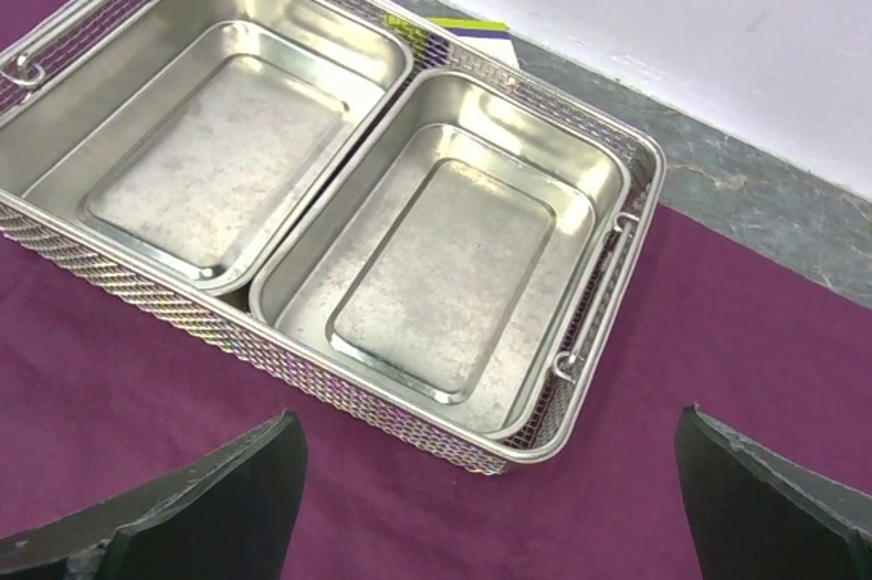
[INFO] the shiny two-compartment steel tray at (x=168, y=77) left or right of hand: left
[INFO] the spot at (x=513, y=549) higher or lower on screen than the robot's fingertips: lower
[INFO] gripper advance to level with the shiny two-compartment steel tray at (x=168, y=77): 33 cm
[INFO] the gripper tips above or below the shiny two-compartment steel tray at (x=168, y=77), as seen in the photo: below
